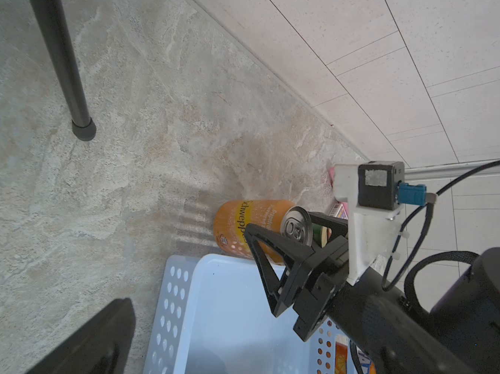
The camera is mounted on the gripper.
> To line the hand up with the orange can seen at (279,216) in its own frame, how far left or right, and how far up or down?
1.1 inches to the right, then 2.7 inches down
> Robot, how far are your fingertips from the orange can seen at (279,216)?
6.2 inches
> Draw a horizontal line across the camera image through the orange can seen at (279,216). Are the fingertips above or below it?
below
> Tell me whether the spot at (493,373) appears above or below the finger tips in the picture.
below
